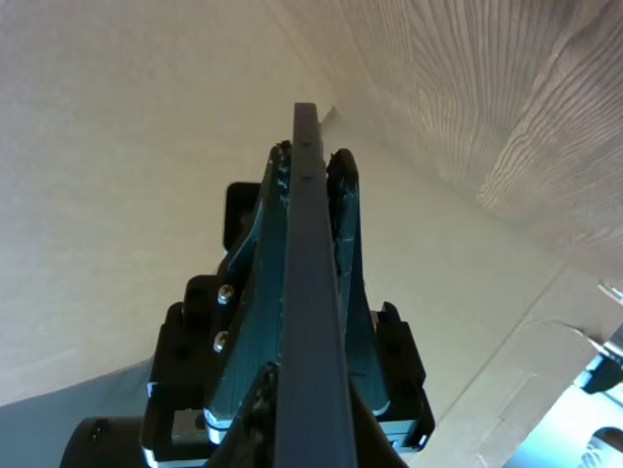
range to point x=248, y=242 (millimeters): 144
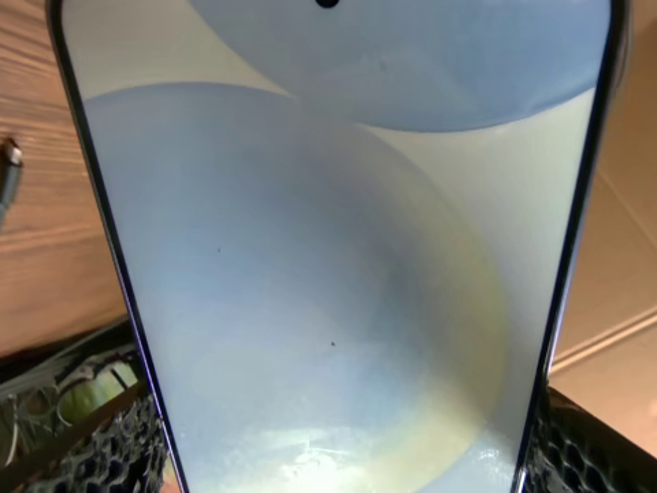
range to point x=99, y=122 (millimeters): 68
